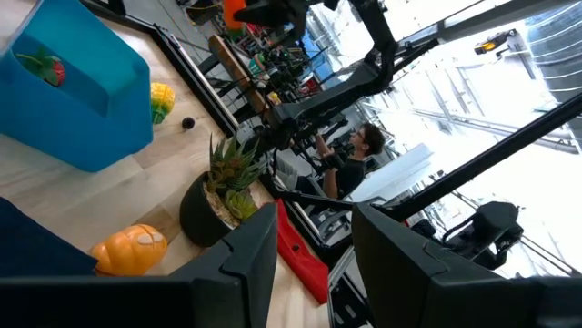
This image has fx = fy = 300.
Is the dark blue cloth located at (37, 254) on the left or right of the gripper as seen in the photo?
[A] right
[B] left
B
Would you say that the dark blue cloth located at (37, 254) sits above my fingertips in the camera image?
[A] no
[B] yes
A
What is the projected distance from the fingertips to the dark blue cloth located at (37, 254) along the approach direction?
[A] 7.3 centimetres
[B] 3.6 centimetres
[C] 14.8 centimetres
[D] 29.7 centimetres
A
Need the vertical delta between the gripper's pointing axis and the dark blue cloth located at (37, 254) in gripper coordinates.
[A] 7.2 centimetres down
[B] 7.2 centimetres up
A
